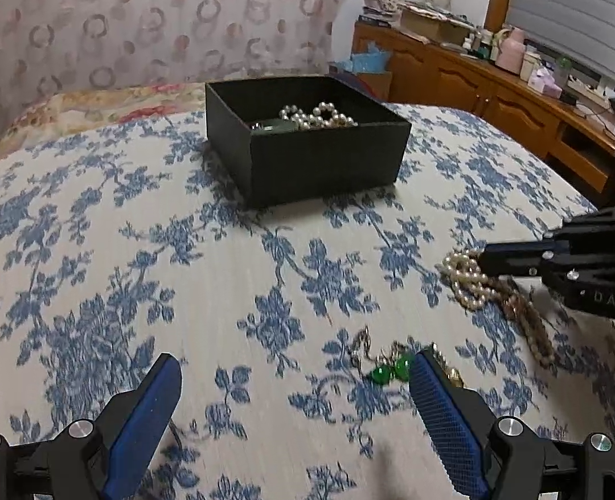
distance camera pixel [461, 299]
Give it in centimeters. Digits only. 19.6
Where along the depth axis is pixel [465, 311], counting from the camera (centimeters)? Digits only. 19.1
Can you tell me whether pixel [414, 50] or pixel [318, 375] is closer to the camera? pixel [318, 375]
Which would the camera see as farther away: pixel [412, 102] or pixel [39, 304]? pixel [412, 102]
